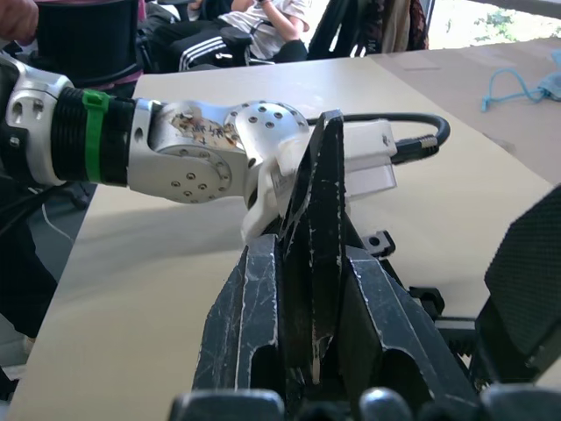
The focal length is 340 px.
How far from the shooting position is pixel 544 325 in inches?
3.55

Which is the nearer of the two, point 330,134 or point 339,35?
point 330,134

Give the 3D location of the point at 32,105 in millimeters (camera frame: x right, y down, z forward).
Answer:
(-130, -55, 179)

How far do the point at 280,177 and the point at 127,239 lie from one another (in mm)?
177

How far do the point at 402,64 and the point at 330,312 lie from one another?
0.580 meters

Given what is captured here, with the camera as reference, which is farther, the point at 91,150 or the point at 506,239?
the point at 91,150

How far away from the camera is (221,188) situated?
0.223 meters

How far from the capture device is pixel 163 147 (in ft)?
0.651

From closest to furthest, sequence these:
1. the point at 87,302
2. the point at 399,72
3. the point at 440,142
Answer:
the point at 440,142 → the point at 87,302 → the point at 399,72

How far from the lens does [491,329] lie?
109 millimetres

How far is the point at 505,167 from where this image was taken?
0.308m

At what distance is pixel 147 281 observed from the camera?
0.756ft

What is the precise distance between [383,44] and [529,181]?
74.2 centimetres

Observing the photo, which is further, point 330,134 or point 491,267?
point 491,267

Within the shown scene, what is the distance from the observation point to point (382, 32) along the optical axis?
0.886 metres

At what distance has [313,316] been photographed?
77mm

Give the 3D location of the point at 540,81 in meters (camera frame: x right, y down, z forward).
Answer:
(0.357, -0.177, 0.461)

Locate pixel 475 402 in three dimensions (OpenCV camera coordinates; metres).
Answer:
(0.032, 0.032, 0.056)

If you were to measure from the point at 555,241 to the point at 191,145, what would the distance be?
173 millimetres

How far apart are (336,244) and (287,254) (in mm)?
12

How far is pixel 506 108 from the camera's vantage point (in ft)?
1.332

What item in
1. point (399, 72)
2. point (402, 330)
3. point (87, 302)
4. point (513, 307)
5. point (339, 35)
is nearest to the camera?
point (402, 330)

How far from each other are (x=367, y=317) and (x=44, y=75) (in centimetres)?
21.7
